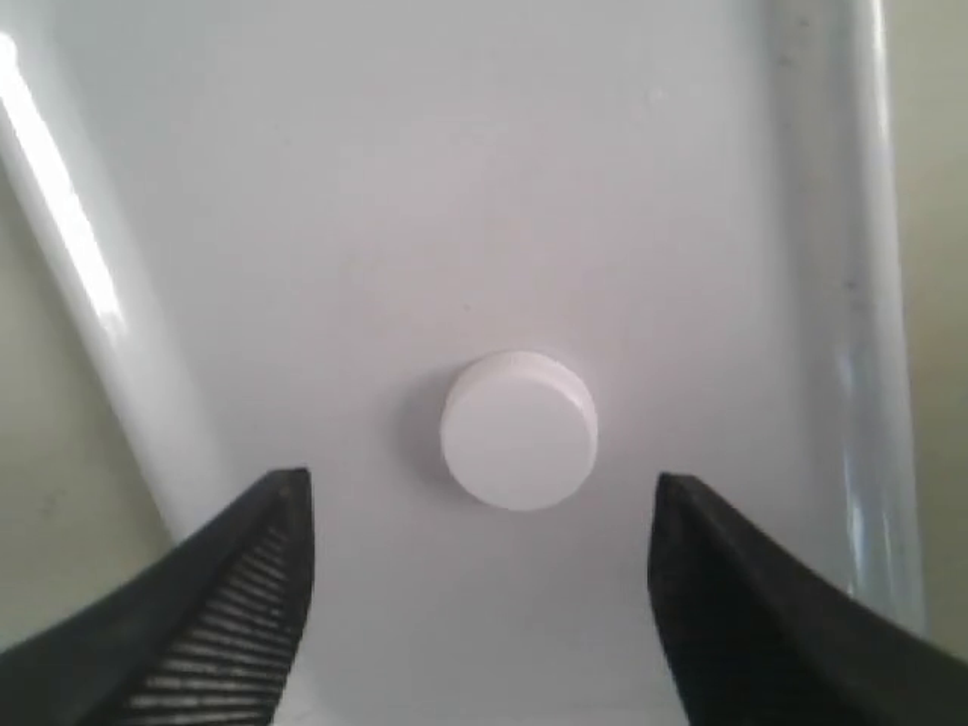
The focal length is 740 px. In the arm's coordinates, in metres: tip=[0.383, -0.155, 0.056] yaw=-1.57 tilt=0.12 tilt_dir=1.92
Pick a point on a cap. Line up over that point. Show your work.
Cap: pixel (521, 430)
Where the gripper would land: (518, 357)
Gap right in the picture ≈ 0.002 m
Gap up in the picture ≈ -0.018 m
Picture right, in the arm's axes = (cos(yaw), sin(yaw)) = (cos(-1.57), sin(-1.57)) = (0.001, -1.000)
Picture up, in the arm's axes = (-sin(yaw), cos(yaw)) = (1.000, 0.001)
Move = gap right · picture right + gap up · picture up = 0.002 · (0.001, -1.000) + (-0.018) · (1.000, 0.001) = (-0.018, -0.002) m
Goal = tip + move = (0.383, -0.155) + (-0.018, -0.002) = (0.365, -0.157) m
Distance to move = √((-0.018)² + (-0.002)²) = 0.018 m
Lined up to begin with (within 0.02 m)? 0.018 < 0.02, so yes
